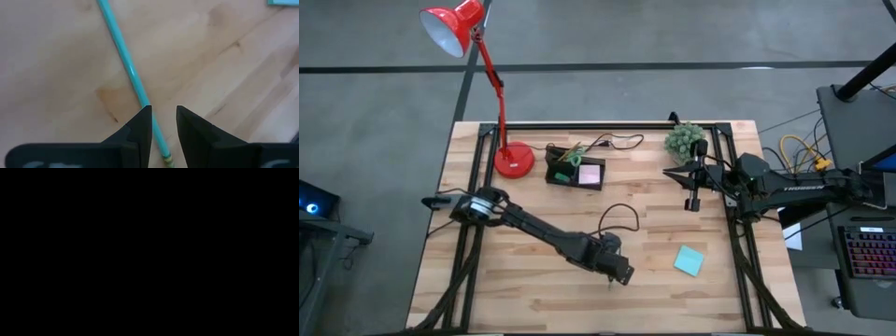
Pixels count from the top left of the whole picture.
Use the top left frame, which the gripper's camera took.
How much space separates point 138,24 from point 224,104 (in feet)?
0.425

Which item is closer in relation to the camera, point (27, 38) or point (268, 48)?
point (27, 38)

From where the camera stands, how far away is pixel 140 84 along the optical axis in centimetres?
13.0

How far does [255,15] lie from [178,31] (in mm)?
110

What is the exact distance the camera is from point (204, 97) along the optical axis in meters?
0.161

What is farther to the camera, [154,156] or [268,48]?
[268,48]

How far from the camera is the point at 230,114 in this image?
17.9cm

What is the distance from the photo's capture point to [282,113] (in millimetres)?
221

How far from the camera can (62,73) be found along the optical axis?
10.8 cm

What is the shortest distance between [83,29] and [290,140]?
323 millimetres

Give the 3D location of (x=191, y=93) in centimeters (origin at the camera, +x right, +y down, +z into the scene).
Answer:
(4.1, 0.8, 15.4)

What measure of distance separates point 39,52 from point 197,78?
13.6cm

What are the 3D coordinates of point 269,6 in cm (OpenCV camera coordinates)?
(14.6, -9.8, 18.6)

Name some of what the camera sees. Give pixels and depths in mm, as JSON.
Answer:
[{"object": "thin teal-green pencil", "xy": [126, 61], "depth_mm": 124}]

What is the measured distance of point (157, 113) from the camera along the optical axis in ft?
0.464

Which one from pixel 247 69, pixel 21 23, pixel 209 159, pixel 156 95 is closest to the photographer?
pixel 209 159

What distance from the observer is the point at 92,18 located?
11.2 centimetres

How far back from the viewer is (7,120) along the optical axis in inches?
3.91
